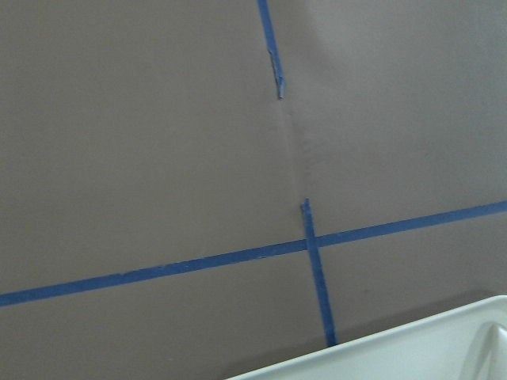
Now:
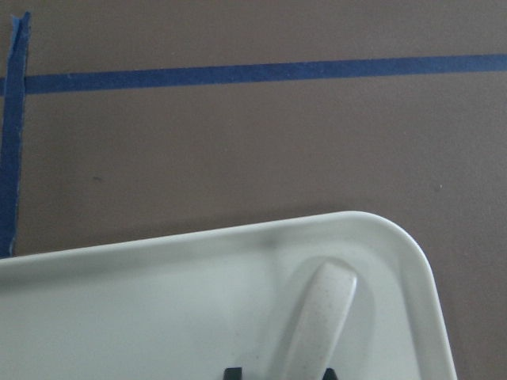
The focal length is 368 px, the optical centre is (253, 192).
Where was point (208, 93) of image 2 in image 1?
[410, 236]
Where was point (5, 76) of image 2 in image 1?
[306, 238]
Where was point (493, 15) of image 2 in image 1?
out of view
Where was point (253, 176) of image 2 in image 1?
[442, 281]
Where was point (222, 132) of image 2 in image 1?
[422, 258]
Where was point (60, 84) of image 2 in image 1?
[335, 239]
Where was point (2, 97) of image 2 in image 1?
[307, 250]
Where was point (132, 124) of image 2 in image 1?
[377, 258]
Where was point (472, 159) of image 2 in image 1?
out of view
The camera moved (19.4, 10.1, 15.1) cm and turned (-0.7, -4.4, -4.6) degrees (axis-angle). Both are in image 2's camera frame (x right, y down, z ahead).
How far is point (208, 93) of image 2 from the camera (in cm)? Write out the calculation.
In image 1: (410, 236)
Lens distortion: small
Corrected for the turn = (410, 236) rotated by (0.7, 4.4, 4.6) degrees = (440, 247)
Parallax in x = 440 - 208 = 232 px
Pixels from centre = 440 - 253 = 187 px
Depth = (focal length * move right - pixels from centre * move ahead) / parallax = (368 * 19.4 - 187 * 15.1) / 232 = (7139.2 - 2823.7) / 232 = 4315.5 / 232 = 18.6 cm
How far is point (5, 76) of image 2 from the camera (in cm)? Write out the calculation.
In image 1: (306, 238)
Lens distortion: small
Corrected for the turn = (306, 238) rotated by (0.7, 4.4, 4.6) degrees = (331, 239)
Parallax in x = 331 - 5 = 326 px
Pixels from centre = 331 - 253 = 78 px
Depth = (focal length * move right - pixels from centre * move ahead) / parallax = (368 * 19.4 - 78 * 15.1) / 326 = (7139.2 - 1177.8) / 326 = 5961.4 / 326 = 18.3 cm
